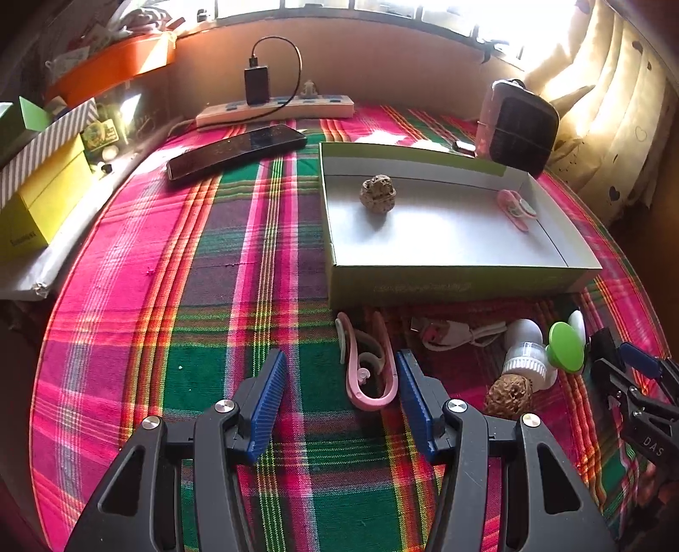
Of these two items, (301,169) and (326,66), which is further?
(326,66)

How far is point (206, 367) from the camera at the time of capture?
0.12m

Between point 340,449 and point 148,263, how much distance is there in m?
0.18

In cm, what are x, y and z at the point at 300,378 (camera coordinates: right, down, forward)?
(-1.9, 4.3, 12.2)

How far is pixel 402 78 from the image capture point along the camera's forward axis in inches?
16.04

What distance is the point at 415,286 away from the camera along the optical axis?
0.13 meters

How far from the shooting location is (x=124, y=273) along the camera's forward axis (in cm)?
14.9

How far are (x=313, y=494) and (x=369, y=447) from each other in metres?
0.03

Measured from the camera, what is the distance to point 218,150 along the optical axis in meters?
0.24

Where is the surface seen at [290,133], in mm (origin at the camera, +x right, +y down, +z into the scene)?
(-58, -186, 270)

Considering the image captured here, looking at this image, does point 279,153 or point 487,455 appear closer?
point 487,455

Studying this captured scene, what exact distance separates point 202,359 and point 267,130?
284 millimetres

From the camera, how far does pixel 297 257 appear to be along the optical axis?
0.544 feet

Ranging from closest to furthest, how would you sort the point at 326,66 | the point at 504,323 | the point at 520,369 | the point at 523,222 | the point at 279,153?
the point at 520,369 → the point at 504,323 → the point at 523,222 → the point at 279,153 → the point at 326,66

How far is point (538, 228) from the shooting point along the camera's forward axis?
214 millimetres

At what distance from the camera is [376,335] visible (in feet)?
0.43

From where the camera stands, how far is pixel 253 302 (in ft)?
0.47

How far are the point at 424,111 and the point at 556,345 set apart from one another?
542mm

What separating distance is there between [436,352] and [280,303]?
3.58 inches

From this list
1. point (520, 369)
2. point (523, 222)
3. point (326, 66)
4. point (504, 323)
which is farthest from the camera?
point (326, 66)

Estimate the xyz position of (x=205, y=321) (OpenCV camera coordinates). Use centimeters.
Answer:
(-7.6, 1.9, 13.5)

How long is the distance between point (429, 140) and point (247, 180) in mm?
265

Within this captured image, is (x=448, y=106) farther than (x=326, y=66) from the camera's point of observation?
Yes
